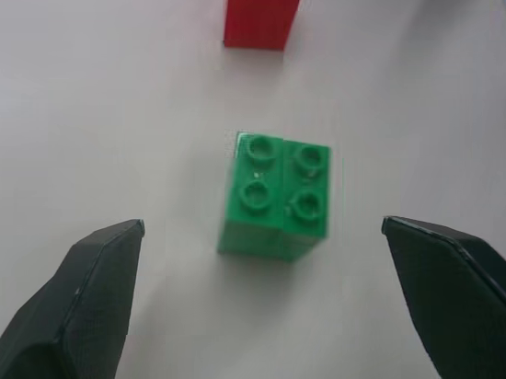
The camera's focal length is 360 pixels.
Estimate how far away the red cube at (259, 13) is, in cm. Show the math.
Physical size ≈ 3.0 cm
Edges: (227, 11), (293, 16)
Apparent size = √((293 - 227)² + (16 - 11)²) = 66 px
Distance from the camera = focal length · physical size / apparent size = 360 · 3.0 / 66 = 16.4 cm
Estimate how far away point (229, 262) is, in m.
0.14
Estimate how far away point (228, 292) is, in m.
0.13
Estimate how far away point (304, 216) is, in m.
0.11
